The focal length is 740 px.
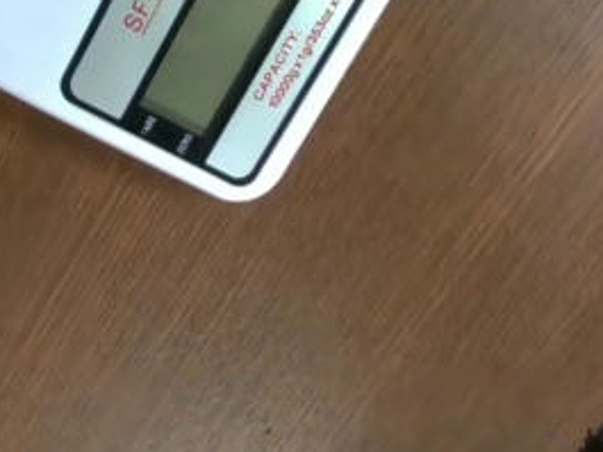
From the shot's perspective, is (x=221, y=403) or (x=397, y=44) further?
(x=221, y=403)

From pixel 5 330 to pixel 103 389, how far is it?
3.5 cm

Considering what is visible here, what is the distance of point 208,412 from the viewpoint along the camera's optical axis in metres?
0.235

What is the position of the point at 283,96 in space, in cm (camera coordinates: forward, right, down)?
(19.0, -0.5, -3.3)

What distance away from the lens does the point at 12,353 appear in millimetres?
220

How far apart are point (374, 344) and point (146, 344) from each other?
7.1 cm

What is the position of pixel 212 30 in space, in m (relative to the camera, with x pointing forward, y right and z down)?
(0.179, -0.022, -0.048)

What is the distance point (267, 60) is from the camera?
18.5 cm

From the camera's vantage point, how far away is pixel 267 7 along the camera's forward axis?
18.1 centimetres

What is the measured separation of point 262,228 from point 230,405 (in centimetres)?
6.0

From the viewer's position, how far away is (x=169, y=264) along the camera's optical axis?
0.218 meters

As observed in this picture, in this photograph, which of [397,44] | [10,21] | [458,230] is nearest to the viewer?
[10,21]

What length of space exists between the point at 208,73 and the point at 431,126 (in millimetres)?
69

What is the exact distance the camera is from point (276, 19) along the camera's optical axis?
18.2 centimetres

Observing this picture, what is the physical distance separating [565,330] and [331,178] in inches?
3.63

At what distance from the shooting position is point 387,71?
20.8 cm

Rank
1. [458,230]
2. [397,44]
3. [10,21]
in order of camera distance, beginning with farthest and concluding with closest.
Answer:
[458,230] > [397,44] > [10,21]

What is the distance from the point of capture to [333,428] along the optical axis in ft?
0.797

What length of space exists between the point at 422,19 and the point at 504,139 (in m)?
0.043

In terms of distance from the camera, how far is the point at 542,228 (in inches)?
9.04

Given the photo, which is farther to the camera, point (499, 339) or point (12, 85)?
point (499, 339)

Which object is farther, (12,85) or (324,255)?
(324,255)

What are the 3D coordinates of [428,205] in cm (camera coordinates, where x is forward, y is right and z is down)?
(22.2, 3.7, -0.6)
